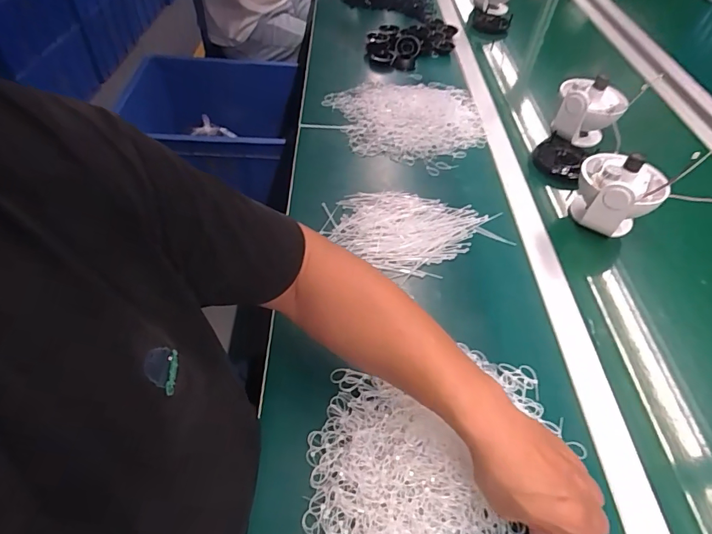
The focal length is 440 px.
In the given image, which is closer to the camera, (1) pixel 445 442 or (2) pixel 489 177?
(1) pixel 445 442

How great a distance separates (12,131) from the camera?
207 mm

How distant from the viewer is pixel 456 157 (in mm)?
758

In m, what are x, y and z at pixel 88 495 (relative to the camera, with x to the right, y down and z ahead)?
(-0.131, 0.112, 0.214)

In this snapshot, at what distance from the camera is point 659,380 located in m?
0.513

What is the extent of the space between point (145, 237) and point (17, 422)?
11.1cm

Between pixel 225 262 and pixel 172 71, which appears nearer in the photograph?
pixel 225 262

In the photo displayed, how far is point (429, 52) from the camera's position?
1.025 m

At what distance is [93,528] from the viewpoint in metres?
0.214

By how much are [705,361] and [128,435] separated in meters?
0.623

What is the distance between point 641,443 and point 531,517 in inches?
9.08

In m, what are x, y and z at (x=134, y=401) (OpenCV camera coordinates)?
(-0.124, 0.075, 0.246)

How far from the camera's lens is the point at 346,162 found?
2.416 feet

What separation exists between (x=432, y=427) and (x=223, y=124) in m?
1.153

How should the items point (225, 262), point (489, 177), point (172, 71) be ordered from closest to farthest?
point (225, 262)
point (489, 177)
point (172, 71)

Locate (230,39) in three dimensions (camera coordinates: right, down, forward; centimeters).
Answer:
(-39.3, -71.3, 137.5)

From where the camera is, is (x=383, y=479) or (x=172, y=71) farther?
(x=172, y=71)

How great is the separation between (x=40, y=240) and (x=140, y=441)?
0.122 metres

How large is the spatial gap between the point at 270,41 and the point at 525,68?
938 mm

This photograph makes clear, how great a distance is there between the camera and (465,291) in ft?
1.874

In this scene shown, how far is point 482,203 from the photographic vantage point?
0.681 m

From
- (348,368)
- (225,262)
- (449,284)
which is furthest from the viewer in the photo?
(449,284)

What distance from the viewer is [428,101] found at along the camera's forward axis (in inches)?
32.88
